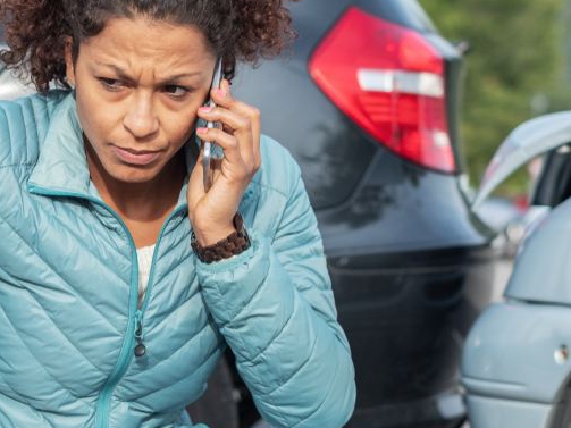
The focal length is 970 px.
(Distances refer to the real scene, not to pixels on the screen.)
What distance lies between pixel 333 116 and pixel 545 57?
191 ft

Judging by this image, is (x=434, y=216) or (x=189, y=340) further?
(x=434, y=216)

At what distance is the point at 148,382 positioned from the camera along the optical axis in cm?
163

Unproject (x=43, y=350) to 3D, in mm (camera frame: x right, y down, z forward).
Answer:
(-393, 222, 1550)

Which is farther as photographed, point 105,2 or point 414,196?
point 414,196

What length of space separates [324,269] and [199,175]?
36 cm

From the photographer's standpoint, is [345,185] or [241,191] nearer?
[241,191]

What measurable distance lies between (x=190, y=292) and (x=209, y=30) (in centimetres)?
45

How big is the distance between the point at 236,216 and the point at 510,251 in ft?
43.9

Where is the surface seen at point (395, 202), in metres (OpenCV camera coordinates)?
(0.26, -0.03, 2.30)

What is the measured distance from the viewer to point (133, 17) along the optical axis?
5.00 feet

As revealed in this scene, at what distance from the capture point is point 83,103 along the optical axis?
1580mm

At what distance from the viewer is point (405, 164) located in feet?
7.66

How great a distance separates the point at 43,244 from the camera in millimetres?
1544

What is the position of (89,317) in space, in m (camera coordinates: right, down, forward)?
(-0.32, 0.17, 1.56)

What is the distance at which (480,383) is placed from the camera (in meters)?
2.09

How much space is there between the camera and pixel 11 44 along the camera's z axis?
1748mm

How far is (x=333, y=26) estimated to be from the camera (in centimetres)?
228

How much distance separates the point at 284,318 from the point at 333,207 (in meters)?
0.64

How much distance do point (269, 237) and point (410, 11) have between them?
945 millimetres

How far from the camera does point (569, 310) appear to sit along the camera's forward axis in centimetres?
198
